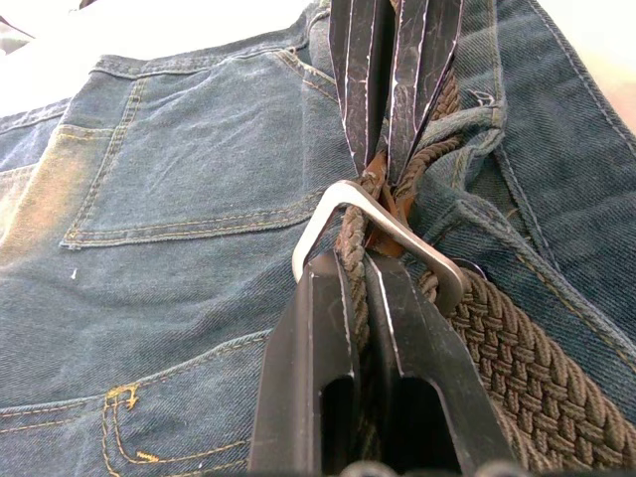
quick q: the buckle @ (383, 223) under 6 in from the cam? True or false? true
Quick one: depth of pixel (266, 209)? Close to 7.6 in.
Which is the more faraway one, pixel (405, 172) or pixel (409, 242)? Pixel (405, 172) is deeper.
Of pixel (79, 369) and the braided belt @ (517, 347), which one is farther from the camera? Pixel (79, 369) is further.
